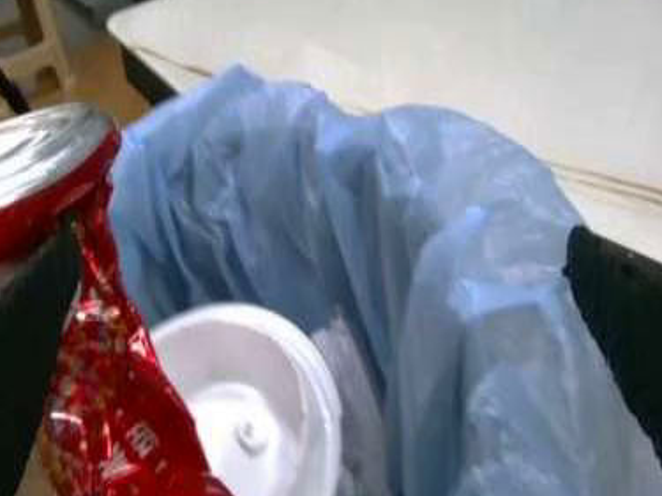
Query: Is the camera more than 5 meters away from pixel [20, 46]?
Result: no
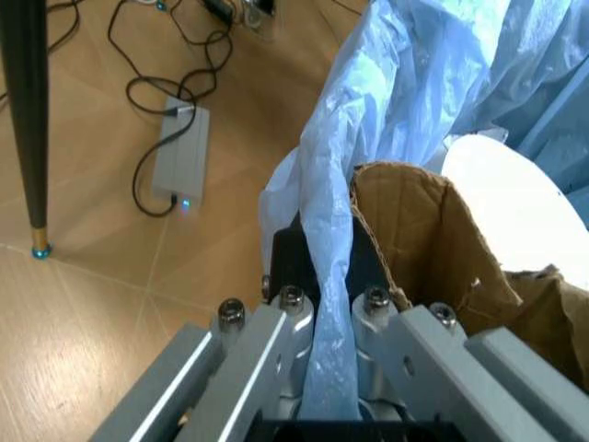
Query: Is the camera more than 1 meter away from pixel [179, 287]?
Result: no
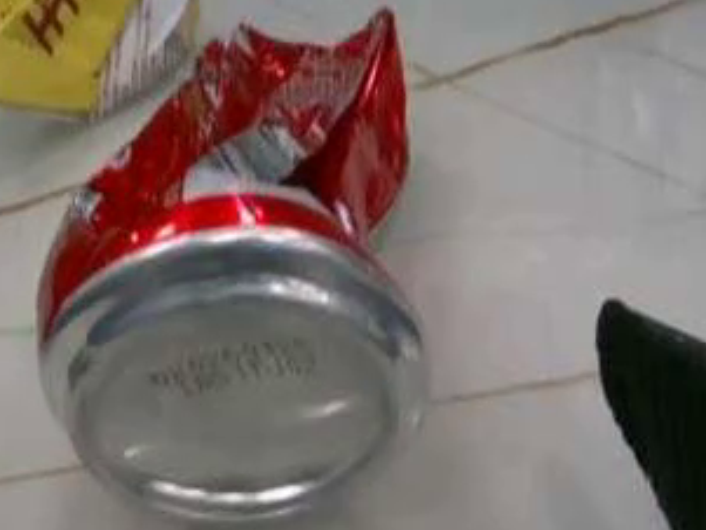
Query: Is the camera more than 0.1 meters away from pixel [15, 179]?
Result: yes
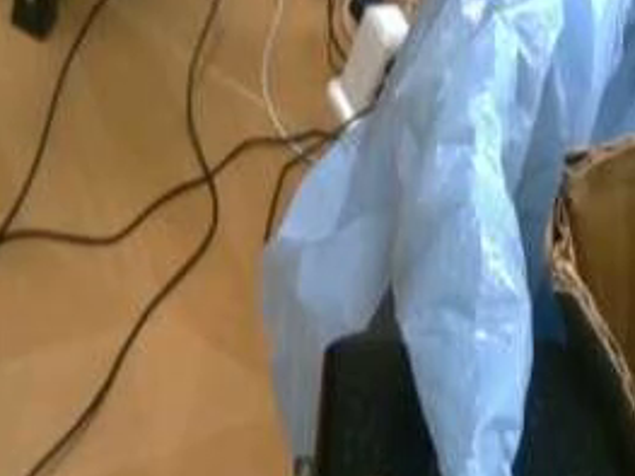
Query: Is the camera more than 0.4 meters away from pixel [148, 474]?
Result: yes
